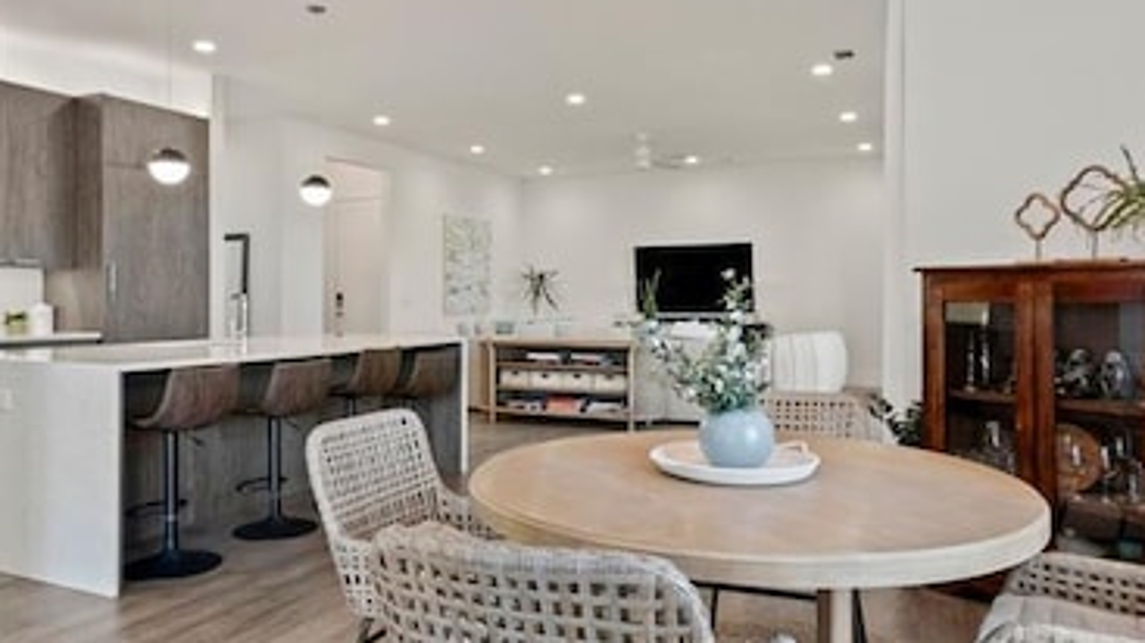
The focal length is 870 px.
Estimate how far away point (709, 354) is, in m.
1.898
